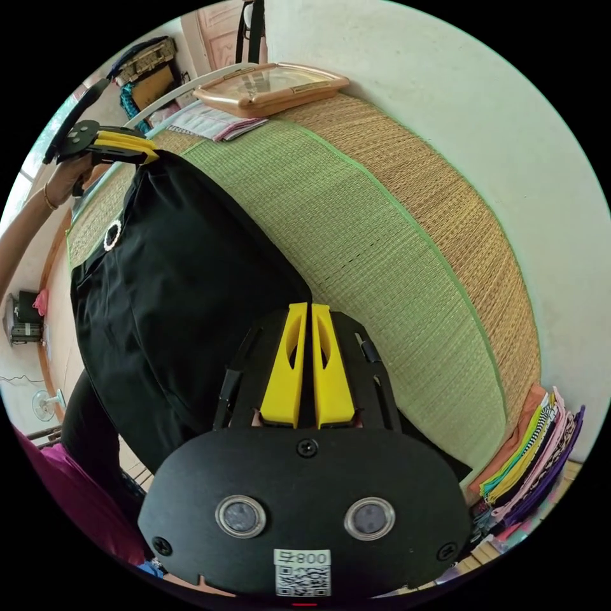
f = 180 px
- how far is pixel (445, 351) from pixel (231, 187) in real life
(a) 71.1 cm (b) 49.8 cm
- (b) 49.8 cm
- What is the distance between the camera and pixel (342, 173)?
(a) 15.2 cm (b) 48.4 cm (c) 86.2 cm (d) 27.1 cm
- (d) 27.1 cm
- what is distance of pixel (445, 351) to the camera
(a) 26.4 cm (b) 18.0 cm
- (a) 26.4 cm
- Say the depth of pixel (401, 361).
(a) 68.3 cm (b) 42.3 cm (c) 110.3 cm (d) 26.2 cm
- (d) 26.2 cm
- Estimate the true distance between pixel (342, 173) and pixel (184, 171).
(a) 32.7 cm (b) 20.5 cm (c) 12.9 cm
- (a) 32.7 cm
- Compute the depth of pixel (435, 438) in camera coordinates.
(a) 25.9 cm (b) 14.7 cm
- (a) 25.9 cm
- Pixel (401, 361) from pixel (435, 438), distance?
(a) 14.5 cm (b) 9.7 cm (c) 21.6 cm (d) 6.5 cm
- (c) 21.6 cm
